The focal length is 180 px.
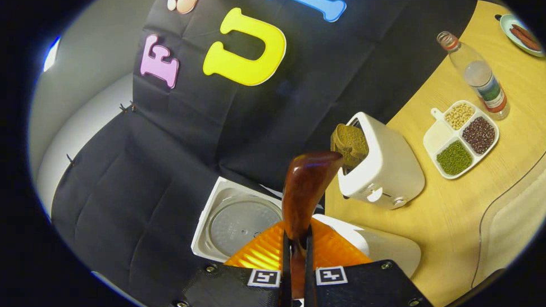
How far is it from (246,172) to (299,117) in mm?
496

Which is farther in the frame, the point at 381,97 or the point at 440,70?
the point at 381,97

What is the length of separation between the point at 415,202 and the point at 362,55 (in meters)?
0.56

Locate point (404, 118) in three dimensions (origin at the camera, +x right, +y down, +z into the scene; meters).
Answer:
(0.417, -0.124, 0.454)

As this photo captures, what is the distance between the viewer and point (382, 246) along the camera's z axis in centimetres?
18.7

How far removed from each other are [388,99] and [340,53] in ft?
0.90

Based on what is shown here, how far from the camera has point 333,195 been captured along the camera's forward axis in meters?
0.71

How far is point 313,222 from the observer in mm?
127

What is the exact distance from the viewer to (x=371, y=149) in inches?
12.28

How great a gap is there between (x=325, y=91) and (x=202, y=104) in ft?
1.88

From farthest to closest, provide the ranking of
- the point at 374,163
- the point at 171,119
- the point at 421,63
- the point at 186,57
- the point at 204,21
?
the point at 171,119 → the point at 186,57 → the point at 204,21 → the point at 421,63 → the point at 374,163

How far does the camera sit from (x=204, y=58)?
63.7 centimetres

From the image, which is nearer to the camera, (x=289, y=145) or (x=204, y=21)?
(x=204, y=21)

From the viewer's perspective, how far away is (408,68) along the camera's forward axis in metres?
0.44

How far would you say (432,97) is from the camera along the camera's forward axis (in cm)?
34.8

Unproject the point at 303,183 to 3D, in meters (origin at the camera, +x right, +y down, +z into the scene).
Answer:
(0.015, 0.017, 0.090)

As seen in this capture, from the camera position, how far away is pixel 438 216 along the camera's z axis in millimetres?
225

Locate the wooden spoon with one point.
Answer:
[305,190]
